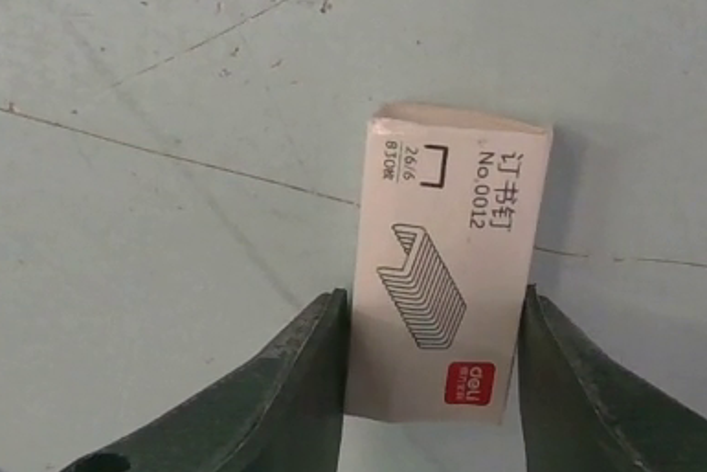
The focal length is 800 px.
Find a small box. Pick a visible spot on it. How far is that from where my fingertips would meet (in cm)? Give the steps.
Where the fingertips would meet: at (429, 307), depth ≈ 14.9 cm
Small box: at (456, 160), depth ≈ 12.8 cm
Ahead = object depth - fingertip depth = 12.8 - 14.9 = -2.1 cm
Right of the fingertips ≈ 0.5 cm
Down from the fingertips ≈ -2.6 cm
Total distance = sqrt(ahead^2 + right^2 + down^2) = sqrt((-2.1)^2 + 0.5^2 + (-2.6)^2) = 3.4 cm
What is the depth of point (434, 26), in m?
0.138
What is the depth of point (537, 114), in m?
0.144
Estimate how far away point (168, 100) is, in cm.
14.0
